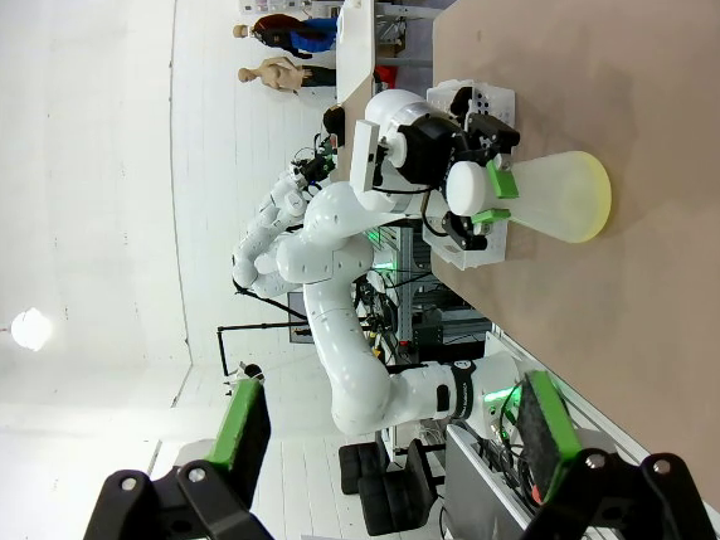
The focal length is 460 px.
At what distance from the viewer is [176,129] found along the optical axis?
14.937 ft

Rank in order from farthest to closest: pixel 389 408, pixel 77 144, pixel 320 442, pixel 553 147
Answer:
pixel 77 144
pixel 320 442
pixel 389 408
pixel 553 147

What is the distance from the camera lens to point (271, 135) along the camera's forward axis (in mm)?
4767

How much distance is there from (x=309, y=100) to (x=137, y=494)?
5059 mm

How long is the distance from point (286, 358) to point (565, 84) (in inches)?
194.55

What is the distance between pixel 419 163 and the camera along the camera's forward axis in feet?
1.61

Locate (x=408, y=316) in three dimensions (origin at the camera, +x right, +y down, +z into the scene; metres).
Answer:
(0.224, 0.216, 2.106)

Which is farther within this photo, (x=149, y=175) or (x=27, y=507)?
(x=149, y=175)

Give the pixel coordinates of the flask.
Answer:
(560, 196)

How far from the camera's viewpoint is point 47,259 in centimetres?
458.3

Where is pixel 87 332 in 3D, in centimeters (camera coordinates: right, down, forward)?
(-334.2, 76.9, 488.1)

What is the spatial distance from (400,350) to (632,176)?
1.84 meters

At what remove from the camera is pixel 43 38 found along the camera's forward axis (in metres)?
3.95

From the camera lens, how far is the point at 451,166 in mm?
481

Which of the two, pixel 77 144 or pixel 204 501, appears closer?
pixel 204 501

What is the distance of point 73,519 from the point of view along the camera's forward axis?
8.584 ft

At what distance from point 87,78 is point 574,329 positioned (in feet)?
17.91

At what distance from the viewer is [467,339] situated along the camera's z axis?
7.785 ft
